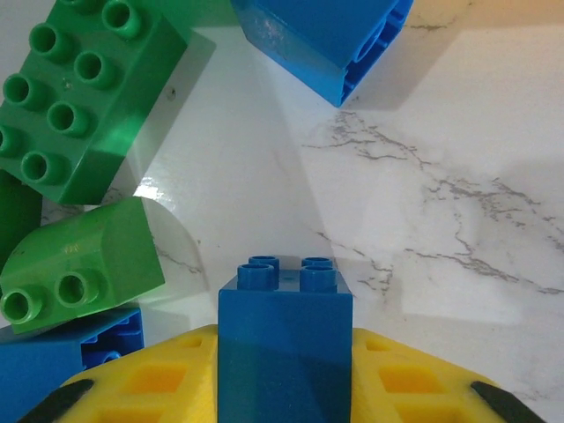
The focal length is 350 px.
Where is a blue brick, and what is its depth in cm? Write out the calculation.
Location: (285, 330)
Edge pixels: (218, 339), (351, 339)
Span in the image = 351 - 218 = 133 px
Actual span ≈ 3.0 cm
Distance from the camera = focal length * actual span / span in the image = 350 * 3.0 / 133 = 7.9 cm
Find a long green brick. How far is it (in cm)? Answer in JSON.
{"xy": [86, 87], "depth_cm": 9.8}
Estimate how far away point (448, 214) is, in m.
0.106
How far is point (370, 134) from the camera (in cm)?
10.9
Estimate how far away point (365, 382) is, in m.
0.068
